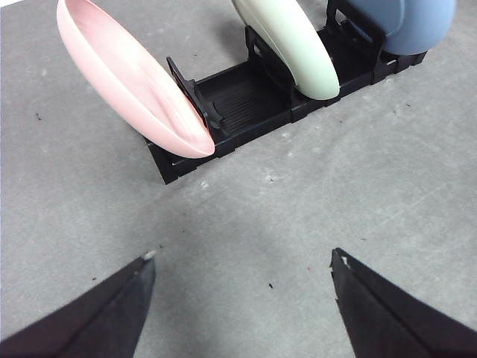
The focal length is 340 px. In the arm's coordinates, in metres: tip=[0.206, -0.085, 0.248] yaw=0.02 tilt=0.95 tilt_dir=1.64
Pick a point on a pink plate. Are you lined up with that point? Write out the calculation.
Pink plate: pixel (171, 110)
Spot straight below the gripper: (263, 349)
Error right in the image ≈ -0.091 m
Error up in the image ≈ 0.229 m
Image right, in the arm's axes = (cos(yaw), sin(yaw)) = (cos(0.02), sin(0.02)) = (1.000, 0.020)
Image up, in the arm's axes = (-sin(yaw), cos(yaw)) = (-0.020, 1.000)
Move = error right × image right + error up × image up = -0.091 × (1.000, 0.020) + 0.229 × (-0.020, 1.000) = (-0.096, 0.227) m
Goal = tip + move = (0.206, -0.085) + (-0.096, 0.227) = (0.110, 0.142) m
Distance to move = √((-0.096)² + 0.227²) = 0.246 m
Lined up (within 0.02 m)? 0.246 ≥ 0.02, so no
